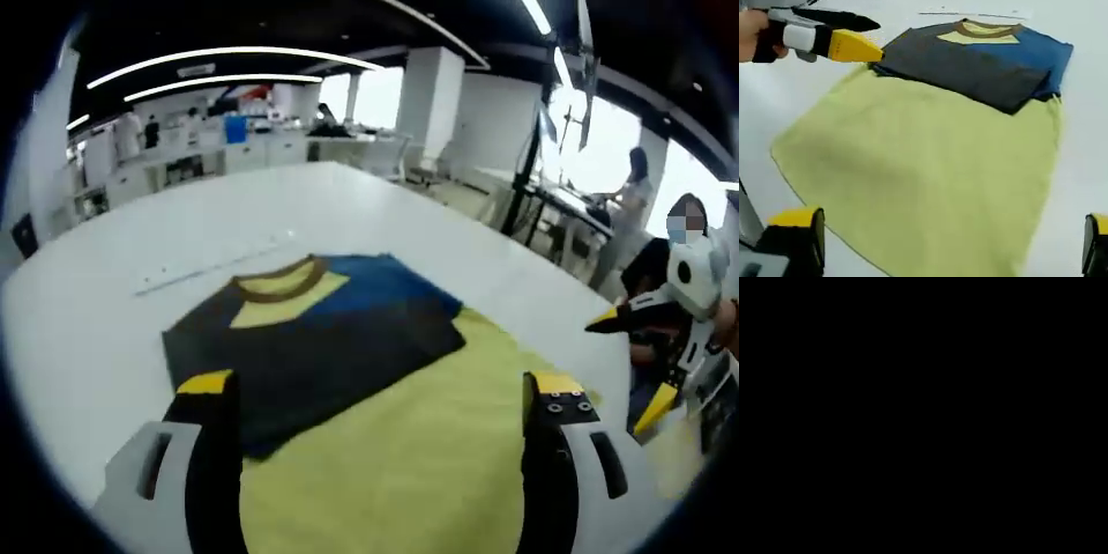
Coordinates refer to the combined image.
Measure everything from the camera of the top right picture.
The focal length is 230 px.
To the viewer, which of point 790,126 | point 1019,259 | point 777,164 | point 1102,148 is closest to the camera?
point 1019,259

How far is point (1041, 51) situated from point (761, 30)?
0.384 m

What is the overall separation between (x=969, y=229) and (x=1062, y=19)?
17.78 inches

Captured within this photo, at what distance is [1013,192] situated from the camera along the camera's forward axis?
0.599 feet

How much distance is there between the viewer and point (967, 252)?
160 millimetres

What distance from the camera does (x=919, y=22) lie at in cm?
50.2

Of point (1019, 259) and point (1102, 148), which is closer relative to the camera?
point (1019, 259)

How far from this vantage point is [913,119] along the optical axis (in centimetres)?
27.3

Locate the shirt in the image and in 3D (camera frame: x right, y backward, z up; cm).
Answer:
(939, 146), at (1.7, -23.6, -0.9)

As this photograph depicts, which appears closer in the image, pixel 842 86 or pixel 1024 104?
pixel 1024 104

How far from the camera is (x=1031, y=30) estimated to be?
35.2 cm

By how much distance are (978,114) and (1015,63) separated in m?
0.113

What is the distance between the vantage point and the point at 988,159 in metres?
0.211

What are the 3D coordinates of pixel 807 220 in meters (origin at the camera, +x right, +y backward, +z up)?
(-0.055, -0.093, -0.040)

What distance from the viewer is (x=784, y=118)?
14.35 inches

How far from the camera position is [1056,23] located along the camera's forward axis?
1.183 feet

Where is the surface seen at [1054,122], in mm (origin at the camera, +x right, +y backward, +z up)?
(139, -214, 14)
